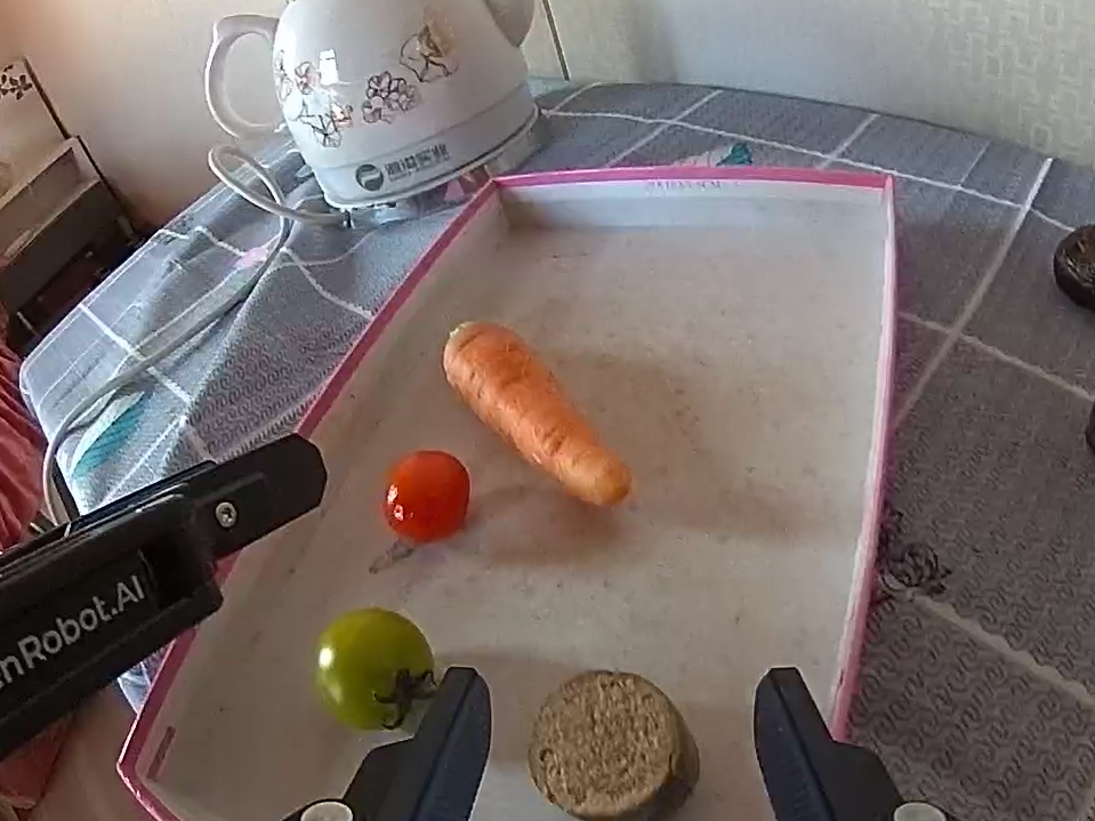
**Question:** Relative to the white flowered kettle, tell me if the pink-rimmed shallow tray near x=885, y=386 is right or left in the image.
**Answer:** right

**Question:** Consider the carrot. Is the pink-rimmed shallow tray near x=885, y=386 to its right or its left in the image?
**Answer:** right

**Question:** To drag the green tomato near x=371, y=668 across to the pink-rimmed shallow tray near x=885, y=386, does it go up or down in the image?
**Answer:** up

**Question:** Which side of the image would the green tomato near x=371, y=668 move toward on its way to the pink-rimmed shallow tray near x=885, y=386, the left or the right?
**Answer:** right

